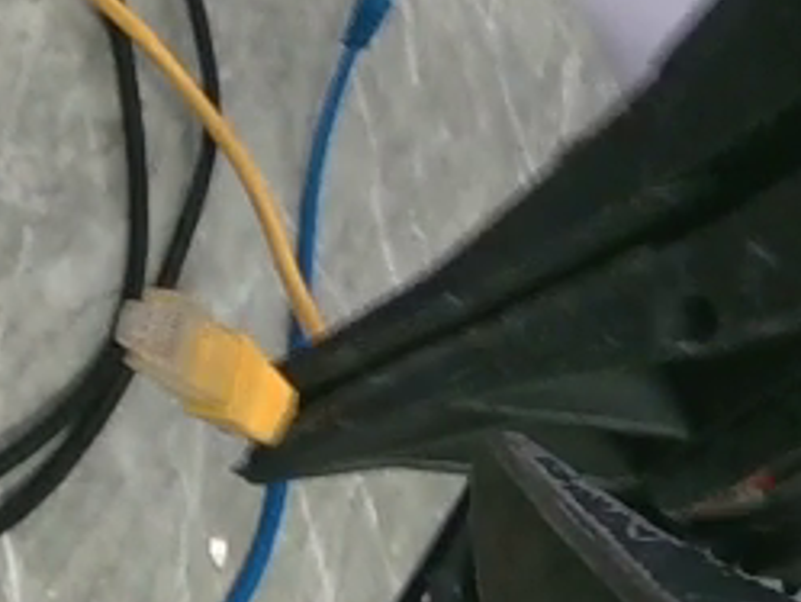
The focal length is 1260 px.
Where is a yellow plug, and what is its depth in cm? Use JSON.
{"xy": [194, 358], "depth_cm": 18.4}
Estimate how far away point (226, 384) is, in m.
0.189
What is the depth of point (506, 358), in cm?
19.8
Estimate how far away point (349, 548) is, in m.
0.454
